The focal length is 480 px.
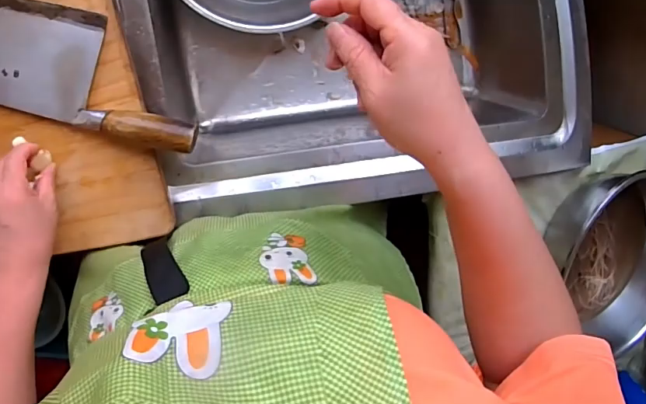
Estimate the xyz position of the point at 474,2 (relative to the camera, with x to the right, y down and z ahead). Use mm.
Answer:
(257, -298, 684)

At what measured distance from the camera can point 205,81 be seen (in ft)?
2.155

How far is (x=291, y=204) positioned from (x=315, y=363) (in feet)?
0.938

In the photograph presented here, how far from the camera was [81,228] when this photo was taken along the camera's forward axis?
1.482ft

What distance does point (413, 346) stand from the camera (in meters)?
0.276

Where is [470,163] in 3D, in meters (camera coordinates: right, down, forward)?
(0.089, -0.021, 0.275)

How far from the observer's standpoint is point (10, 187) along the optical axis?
34.1 cm

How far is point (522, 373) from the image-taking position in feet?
0.995

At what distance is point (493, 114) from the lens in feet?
2.228

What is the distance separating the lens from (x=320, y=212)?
47.7 centimetres

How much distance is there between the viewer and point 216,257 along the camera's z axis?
0.384 meters

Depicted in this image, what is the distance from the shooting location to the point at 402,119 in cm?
26.8

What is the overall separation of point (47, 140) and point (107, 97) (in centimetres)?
7.9

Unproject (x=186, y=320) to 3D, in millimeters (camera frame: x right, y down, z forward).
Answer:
(-78, 71, 269)
